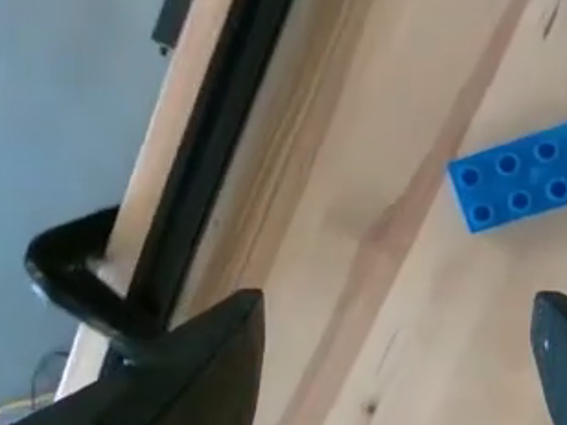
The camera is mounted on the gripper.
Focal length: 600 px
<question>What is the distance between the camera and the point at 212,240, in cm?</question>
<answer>Depth: 30.1 cm.</answer>
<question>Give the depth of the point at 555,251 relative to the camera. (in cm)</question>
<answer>Its depth is about 25.4 cm.</answer>
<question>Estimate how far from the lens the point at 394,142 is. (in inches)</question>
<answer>Somewhere near 10.6 in.</answer>
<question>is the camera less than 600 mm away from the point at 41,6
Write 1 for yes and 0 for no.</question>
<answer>0</answer>
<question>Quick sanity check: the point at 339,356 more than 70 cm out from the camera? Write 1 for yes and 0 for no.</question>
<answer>0</answer>
